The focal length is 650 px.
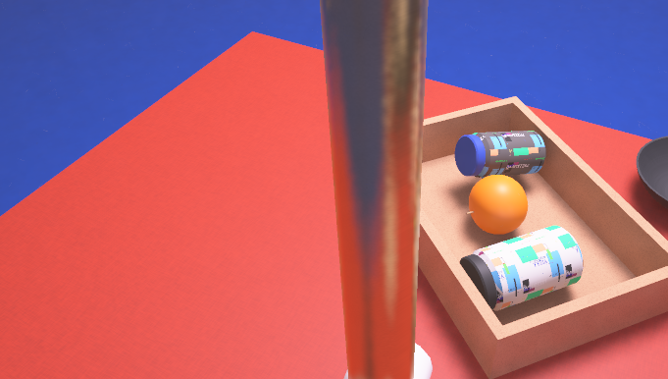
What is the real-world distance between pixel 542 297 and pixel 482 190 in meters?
0.15

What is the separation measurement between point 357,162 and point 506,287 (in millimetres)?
426

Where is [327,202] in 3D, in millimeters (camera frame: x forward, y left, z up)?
(949, 10, -19)

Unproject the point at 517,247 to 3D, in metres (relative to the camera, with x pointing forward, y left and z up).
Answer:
(0.764, -0.217, -0.069)

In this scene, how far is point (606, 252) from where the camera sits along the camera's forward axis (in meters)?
0.85

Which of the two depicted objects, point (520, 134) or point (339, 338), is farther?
point (520, 134)

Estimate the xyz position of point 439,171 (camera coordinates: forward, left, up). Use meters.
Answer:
(0.987, -0.162, 0.028)

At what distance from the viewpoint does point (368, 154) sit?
0.38 m

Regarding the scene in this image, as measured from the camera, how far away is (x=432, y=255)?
79.4cm

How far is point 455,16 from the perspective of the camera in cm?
263.3

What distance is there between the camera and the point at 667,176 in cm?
95.4

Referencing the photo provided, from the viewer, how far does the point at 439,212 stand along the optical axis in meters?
0.92

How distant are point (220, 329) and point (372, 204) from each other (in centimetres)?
45.1

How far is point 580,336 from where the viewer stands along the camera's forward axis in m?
0.74

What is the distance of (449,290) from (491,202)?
13.8cm

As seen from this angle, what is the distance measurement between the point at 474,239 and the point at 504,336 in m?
0.22

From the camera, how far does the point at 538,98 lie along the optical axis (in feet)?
7.13

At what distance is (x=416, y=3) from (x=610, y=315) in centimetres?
54.8

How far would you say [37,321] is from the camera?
0.81 meters
